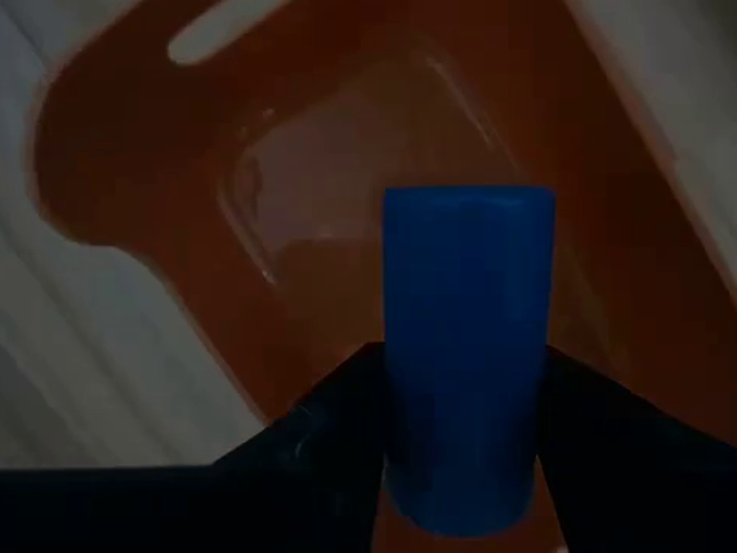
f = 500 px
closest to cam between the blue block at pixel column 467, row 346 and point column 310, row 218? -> The nearer to the camera, of the blue block at pixel column 467, row 346 and point column 310, row 218, is the blue block at pixel column 467, row 346.
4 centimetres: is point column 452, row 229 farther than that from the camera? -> yes
